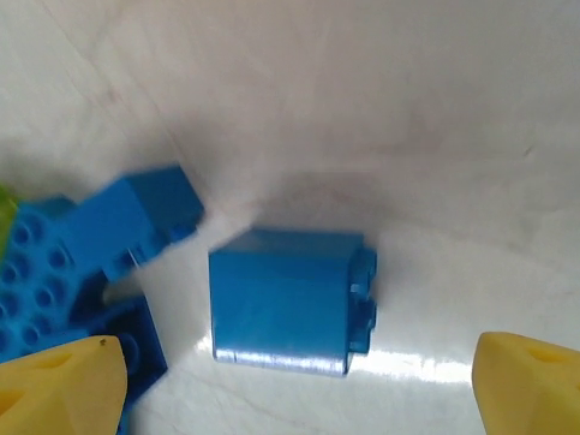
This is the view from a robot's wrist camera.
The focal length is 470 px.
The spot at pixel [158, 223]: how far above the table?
Its height is 1.1 inches.
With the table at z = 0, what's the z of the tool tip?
The drop is 2.4 inches.
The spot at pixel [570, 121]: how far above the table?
It's 0.0 inches up.
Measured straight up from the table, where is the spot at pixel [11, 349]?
Its height is 0.8 inches.
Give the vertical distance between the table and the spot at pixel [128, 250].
Its height is 1.1 inches.
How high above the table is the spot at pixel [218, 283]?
Its height is 1.3 inches.
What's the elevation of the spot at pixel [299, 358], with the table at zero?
Its height is 1.3 inches.
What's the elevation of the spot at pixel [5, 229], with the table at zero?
Its height is 0.8 inches.
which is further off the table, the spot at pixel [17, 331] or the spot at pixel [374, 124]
It's the spot at pixel [17, 331].
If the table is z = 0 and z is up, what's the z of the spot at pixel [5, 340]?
Its height is 0.8 inches.
